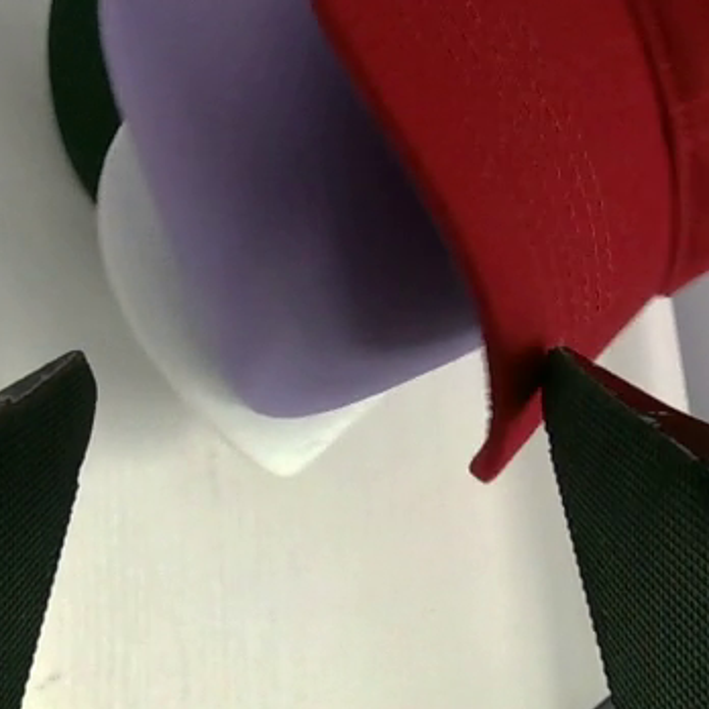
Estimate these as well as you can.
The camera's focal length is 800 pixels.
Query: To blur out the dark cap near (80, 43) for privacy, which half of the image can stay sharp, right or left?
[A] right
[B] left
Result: A
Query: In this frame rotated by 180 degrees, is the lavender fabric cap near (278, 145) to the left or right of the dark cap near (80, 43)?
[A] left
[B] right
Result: A
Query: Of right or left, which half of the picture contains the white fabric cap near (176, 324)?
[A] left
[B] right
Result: A
